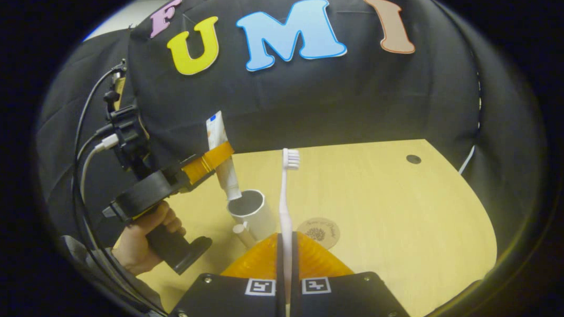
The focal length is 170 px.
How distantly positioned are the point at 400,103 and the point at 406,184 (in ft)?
1.049

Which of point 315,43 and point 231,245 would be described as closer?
point 231,245

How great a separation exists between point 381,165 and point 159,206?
545 mm

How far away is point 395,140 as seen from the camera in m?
0.543

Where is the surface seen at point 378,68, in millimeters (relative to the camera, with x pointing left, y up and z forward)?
(-306, 333, 405)

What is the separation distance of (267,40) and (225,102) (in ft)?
1.056

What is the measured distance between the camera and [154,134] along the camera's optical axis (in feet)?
2.492

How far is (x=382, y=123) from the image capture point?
0.518 m

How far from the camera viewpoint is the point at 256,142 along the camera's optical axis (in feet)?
2.291

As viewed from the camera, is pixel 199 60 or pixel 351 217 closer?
pixel 351 217

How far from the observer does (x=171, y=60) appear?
530 mm

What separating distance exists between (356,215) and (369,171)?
0.618 ft

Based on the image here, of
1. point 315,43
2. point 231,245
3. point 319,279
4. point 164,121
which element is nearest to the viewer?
point 319,279

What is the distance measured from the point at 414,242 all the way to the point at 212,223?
455 millimetres

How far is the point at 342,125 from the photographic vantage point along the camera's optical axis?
0.567m

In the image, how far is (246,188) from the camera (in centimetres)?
49.5

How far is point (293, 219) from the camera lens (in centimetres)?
35.0

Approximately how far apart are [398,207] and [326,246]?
0.200 metres

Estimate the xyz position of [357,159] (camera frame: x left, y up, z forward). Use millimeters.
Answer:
(-249, -3, 516)

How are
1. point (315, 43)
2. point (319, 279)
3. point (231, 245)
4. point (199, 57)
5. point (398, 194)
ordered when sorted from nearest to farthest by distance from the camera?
point (319, 279) → point (231, 245) → point (398, 194) → point (315, 43) → point (199, 57)

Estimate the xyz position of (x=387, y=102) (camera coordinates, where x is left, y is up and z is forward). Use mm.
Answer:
(-357, 222, 466)

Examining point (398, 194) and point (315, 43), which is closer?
point (398, 194)

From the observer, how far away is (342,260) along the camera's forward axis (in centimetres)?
23.3
